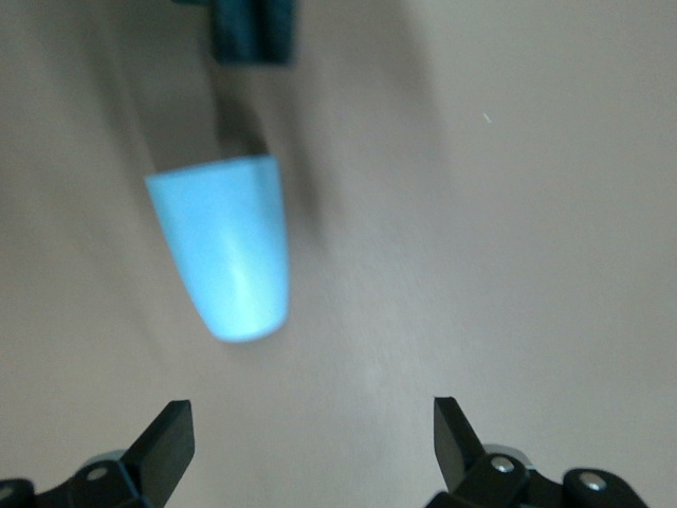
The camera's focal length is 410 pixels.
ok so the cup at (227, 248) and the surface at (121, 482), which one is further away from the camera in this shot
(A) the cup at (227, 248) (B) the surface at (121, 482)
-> (A)
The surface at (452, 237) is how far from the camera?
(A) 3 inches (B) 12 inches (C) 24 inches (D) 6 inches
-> (B)
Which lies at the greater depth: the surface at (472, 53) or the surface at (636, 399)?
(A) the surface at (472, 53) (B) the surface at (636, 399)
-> (B)
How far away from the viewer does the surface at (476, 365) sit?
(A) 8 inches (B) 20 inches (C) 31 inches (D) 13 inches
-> (D)
